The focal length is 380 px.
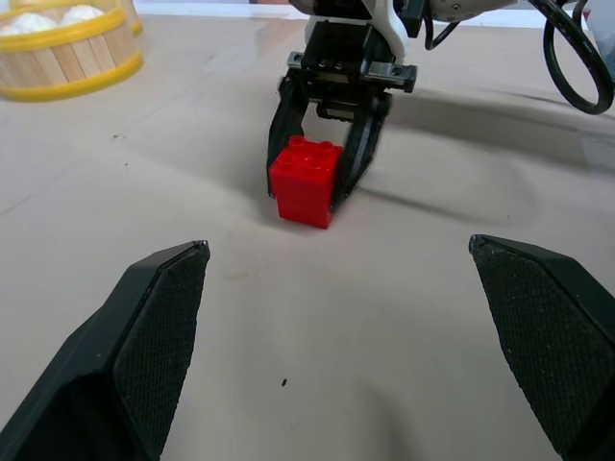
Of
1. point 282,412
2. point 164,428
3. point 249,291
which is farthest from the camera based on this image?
point 249,291

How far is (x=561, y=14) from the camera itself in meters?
0.207

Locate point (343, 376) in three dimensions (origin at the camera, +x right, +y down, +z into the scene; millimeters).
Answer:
(15, 60, 155)

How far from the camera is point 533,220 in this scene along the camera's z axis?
214 millimetres

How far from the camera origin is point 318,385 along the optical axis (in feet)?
0.501

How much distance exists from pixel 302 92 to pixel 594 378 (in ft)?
0.706

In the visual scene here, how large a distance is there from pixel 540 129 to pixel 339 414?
0.261 meters

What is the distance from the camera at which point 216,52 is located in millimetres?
483

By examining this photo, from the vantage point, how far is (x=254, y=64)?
0.437 metres

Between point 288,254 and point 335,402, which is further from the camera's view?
point 288,254

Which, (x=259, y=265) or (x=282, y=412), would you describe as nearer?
(x=282, y=412)

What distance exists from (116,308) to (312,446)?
102 millimetres

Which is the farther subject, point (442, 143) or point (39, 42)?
point (39, 42)

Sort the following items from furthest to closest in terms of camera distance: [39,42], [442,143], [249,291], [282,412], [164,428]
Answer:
[39,42], [442,143], [249,291], [282,412], [164,428]

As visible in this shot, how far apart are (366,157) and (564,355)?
160mm

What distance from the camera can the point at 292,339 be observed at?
16.8 cm

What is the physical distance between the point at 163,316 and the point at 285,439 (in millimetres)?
91

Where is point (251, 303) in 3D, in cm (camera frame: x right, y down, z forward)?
(-2.7, 3.5, 18.5)

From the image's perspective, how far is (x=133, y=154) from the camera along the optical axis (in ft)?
0.995

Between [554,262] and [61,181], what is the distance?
1.031 feet

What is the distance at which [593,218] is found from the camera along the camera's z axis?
8.34 inches

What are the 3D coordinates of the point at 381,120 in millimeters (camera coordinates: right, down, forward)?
(43, -64, 219)

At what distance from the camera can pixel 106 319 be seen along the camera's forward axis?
0.064 metres
